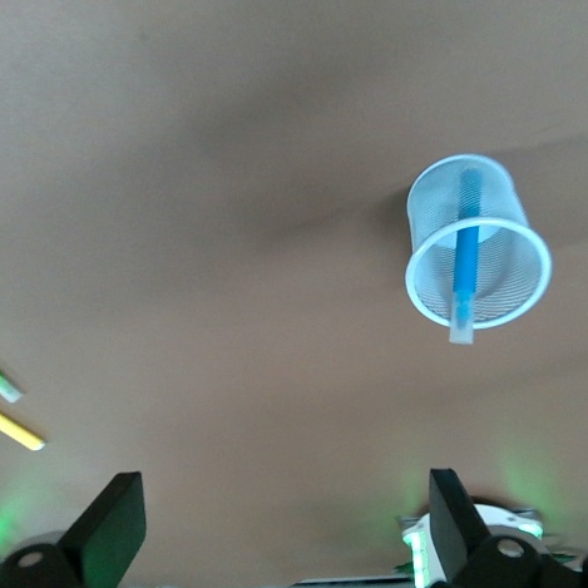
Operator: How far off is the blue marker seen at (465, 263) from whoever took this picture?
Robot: 34.2cm
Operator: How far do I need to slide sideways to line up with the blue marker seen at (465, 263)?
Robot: right 11.5cm
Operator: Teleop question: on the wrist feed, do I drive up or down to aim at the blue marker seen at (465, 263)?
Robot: up
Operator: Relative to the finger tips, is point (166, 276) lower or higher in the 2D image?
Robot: higher
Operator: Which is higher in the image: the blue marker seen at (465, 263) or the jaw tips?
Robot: the blue marker seen at (465, 263)
